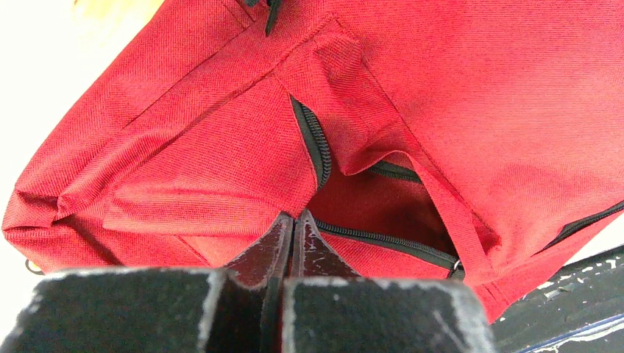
Input: What depth does the camera see the point at (491, 18) at? I need it in mm. Answer in JSON.
Output: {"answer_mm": 196}
Input: Guess how far the point at (330, 85) is from the lens. I need it in mm. Answer in JSON.
Output: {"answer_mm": 203}
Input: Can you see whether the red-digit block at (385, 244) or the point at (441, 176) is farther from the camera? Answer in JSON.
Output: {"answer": null}
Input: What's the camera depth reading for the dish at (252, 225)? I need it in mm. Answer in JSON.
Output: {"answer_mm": null}
